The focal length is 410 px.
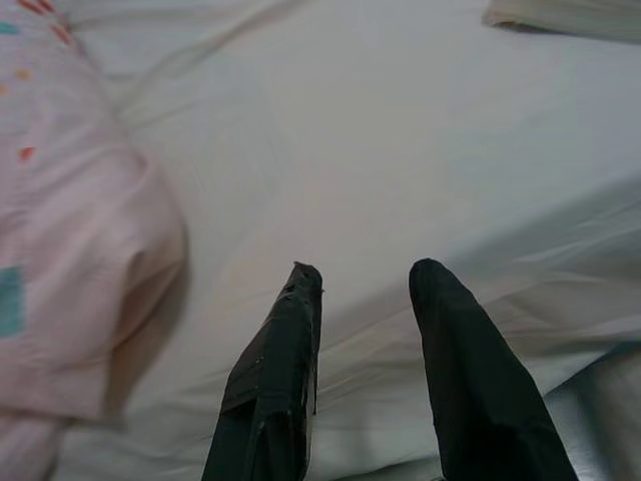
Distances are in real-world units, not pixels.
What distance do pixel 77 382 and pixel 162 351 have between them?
50 mm

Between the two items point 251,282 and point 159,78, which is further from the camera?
point 159,78

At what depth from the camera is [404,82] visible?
0.293 m

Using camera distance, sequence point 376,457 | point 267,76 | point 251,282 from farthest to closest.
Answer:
1. point 267,76
2. point 376,457
3. point 251,282

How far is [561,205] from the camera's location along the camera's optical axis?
0.712 feet

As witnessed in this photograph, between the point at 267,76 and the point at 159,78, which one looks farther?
the point at 159,78

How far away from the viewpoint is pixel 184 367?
227 millimetres

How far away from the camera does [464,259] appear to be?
0.216m

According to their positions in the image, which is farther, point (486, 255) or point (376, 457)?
point (376, 457)

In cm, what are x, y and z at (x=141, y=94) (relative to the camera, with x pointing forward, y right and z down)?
(39.7, -17.9, -14.7)

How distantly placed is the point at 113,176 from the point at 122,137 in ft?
0.163

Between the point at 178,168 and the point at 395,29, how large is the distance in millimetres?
207

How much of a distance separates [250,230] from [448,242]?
12.0 centimetres

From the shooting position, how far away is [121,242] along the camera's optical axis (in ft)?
0.594

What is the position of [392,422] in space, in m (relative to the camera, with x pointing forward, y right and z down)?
(0.271, 0.044, 0.117)

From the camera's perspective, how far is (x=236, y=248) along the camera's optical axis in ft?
0.836

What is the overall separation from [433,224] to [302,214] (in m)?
0.079

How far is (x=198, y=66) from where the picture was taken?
0.395m

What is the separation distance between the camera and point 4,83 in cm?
21.2

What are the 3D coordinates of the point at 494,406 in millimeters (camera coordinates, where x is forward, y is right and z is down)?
(62, 26, 24)

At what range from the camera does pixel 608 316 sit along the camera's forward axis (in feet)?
0.866

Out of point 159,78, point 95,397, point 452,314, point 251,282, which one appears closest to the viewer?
point 452,314

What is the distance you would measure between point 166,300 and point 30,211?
3.52 inches
